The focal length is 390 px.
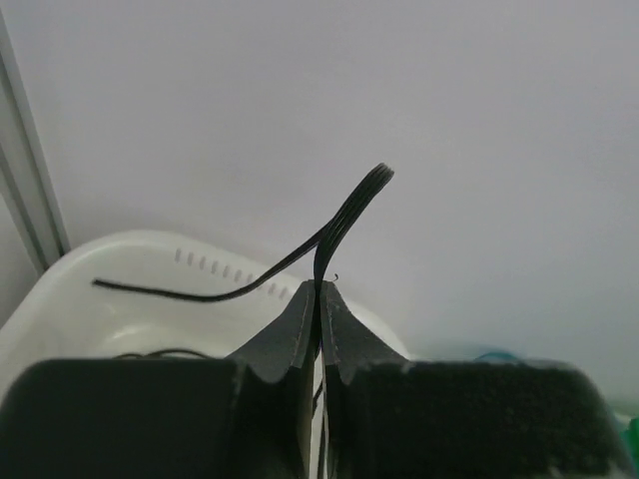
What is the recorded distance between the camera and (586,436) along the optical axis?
3.0 cm

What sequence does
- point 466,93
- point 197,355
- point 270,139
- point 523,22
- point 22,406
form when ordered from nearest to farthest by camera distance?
1. point 22,406
2. point 523,22
3. point 466,93
4. point 270,139
5. point 197,355

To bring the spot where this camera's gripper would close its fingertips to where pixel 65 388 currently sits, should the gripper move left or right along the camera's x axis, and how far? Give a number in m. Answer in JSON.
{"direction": "left", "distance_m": 0.020}

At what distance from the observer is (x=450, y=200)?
1.080 feet

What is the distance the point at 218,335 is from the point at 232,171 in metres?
0.213

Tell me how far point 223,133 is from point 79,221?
232 mm

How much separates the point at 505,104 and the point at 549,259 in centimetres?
18.3

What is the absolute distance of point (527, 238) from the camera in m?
0.351

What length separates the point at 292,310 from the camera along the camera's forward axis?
0.111 metres

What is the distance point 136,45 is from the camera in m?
0.262

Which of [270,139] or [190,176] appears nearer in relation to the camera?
[270,139]

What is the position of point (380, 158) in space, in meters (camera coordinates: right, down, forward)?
(0.046, -0.068, 0.306)

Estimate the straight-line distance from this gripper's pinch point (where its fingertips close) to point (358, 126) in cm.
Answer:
17.5

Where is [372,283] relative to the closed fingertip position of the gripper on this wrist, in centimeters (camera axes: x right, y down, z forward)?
(5.9, 2.6, 29.4)

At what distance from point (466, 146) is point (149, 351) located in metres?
0.384

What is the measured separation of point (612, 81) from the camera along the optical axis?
0.235 meters

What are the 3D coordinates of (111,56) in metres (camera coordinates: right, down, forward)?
(-0.148, -0.133, 0.272)

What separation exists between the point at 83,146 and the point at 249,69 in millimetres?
183

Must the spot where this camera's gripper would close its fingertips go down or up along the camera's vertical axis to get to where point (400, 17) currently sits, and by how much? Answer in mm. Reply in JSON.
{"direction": "up", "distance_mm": 150}

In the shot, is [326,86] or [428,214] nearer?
[326,86]

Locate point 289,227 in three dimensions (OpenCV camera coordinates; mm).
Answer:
(-32, -18, 386)

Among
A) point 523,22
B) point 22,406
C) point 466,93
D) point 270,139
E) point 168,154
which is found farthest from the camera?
point 168,154

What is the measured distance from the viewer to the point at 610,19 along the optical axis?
0.691ft

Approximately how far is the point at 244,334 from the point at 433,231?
246mm

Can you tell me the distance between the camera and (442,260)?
395 mm

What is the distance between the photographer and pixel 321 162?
0.318 meters

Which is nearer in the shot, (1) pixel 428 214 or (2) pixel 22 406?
(2) pixel 22 406
